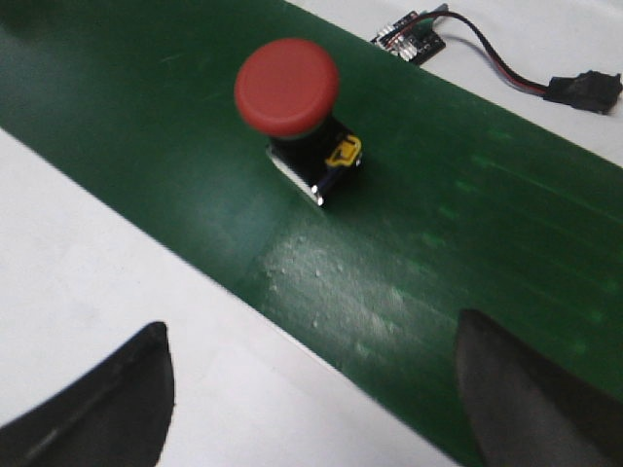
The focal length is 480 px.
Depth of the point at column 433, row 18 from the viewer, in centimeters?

~31.8 centimeters

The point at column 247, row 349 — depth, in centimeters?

~29.3 centimeters

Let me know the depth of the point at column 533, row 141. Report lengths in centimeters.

~22.9 centimeters

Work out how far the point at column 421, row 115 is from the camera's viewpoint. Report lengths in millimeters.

~241 millimeters

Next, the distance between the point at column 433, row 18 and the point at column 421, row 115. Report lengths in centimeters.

~11.5 centimeters

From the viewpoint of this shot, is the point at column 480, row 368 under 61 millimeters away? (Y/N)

N

